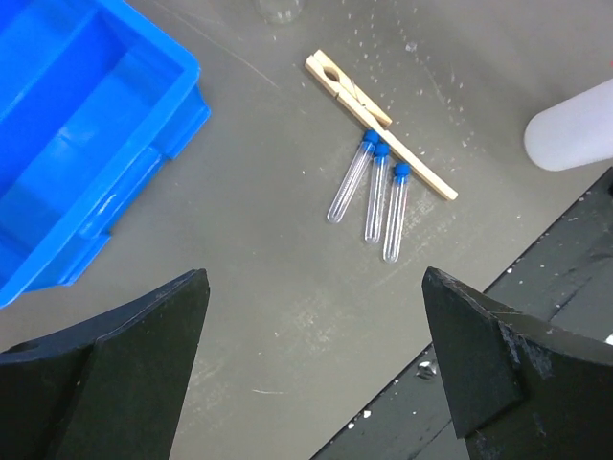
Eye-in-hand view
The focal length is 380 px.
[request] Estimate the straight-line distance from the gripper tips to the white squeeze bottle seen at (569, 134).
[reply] around 278mm
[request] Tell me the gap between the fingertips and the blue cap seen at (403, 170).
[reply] around 210mm
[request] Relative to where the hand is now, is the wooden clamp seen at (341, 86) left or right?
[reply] right
